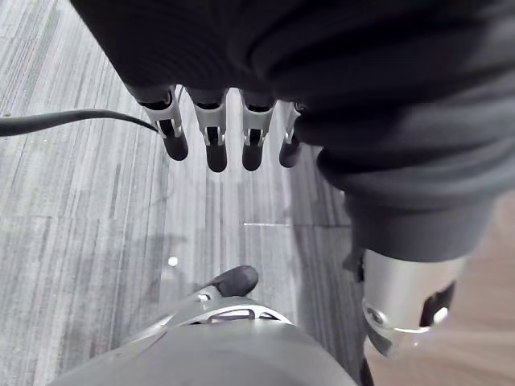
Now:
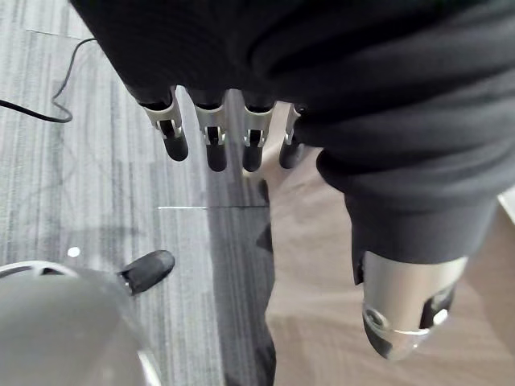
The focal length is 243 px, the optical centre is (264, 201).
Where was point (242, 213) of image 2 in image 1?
[326, 232]
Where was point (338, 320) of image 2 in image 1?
[479, 365]
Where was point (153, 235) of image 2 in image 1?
[239, 250]
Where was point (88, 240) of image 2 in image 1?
[185, 252]
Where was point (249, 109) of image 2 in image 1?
on the gripper
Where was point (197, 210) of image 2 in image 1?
[280, 227]
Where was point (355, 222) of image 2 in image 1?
on the gripper
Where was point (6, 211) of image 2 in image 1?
[123, 223]
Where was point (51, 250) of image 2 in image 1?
[155, 258]
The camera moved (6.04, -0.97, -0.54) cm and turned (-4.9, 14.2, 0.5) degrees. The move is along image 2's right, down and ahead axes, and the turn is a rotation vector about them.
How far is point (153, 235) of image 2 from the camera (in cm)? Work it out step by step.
In image 1: (239, 250)
Lens distortion: small
With the camera's turn undone = (239, 250) rotated by (4.9, -14.2, -0.5) degrees = (176, 231)
Shift in x = 176 − 153 = 23 px
Pixels from centre = 176 − 264 = -88 px
Depth = (focal length × move right − pixels from centre × move ahead) ÷ shift = (243 × 6.04 − (-88) × (-0.54)) ÷ 23 = (1467.72 − 47.52) ÷ 23 = 1420.2 ÷ 23 = 61.7 cm
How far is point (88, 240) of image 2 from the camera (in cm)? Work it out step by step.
In image 1: (185, 252)
Lens distortion: small
With the camera's turn undone = (185, 252) rotated by (4.9, -14.2, -0.5) degrees = (113, 236)
Shift in x = 113 − 88 = 25 px
Pixels from centre = 113 − 264 = -151 px
Depth = (focal length × move right − pixels from centre × move ahead) ÷ shift = (243 × 6.04 − (-151) × (-0.54)) ÷ 25 = (1467.72 − 81.54) ÷ 25 = 1386.18 ÷ 25 = 55.4 cm
